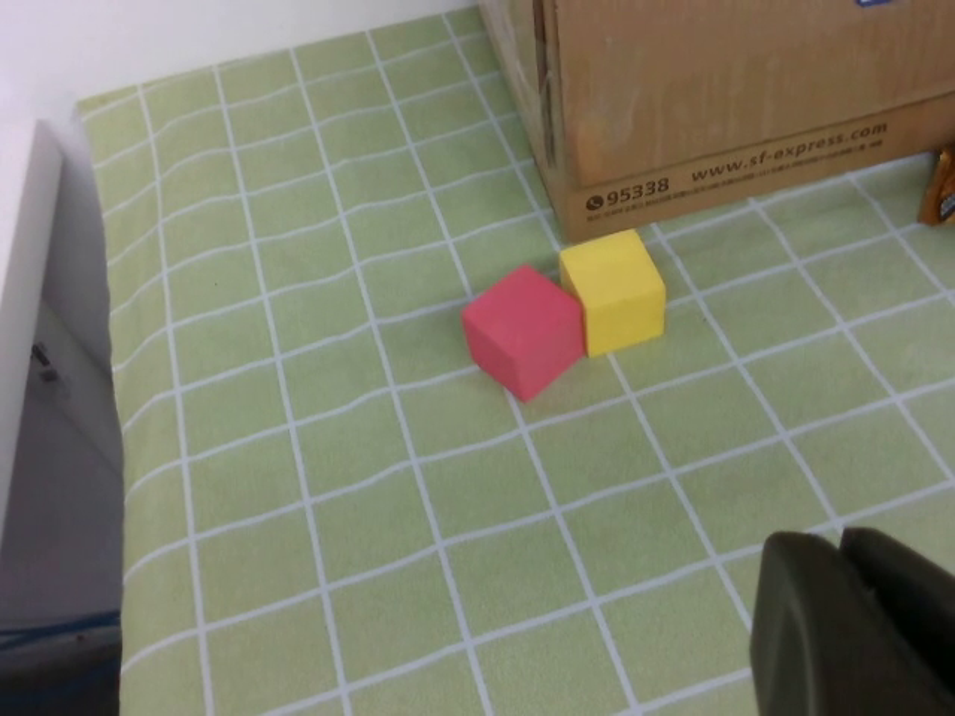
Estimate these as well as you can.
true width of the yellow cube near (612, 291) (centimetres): 4
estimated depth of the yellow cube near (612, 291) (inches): 16
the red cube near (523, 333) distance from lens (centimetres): 39
